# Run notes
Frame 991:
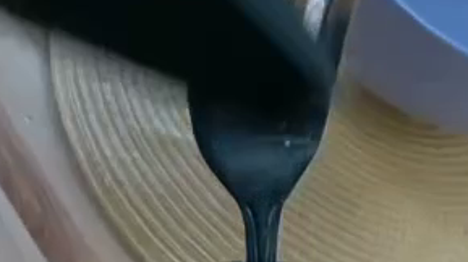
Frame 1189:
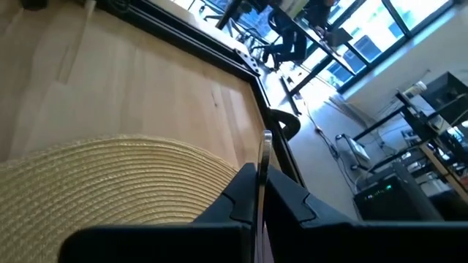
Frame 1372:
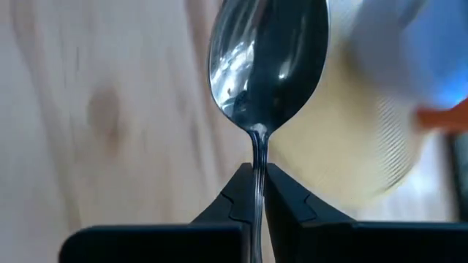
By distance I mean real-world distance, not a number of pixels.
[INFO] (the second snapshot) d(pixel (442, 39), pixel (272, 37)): 2971 millimeters
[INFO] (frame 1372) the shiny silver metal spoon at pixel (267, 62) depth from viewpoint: 103 millimeters
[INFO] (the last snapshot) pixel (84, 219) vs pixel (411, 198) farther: pixel (411, 198)
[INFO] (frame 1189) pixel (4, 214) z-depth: 148 millimeters
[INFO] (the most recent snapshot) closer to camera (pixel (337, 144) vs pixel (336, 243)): pixel (336, 243)
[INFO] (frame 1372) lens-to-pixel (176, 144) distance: 161 millimeters
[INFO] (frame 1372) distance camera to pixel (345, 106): 249 millimeters
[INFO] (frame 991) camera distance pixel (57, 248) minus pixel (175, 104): -51 millimeters
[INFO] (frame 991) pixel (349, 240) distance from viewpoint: 220 millimeters
